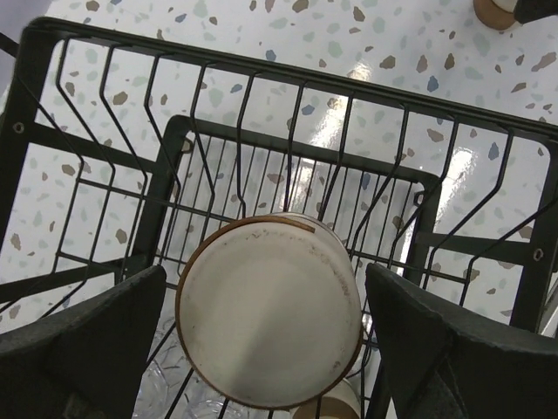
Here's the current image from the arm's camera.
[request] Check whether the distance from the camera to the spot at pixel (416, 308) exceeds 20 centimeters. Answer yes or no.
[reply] no
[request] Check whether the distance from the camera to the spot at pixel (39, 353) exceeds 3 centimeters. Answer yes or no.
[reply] yes
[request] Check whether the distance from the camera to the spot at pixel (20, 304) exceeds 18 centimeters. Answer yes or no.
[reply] yes
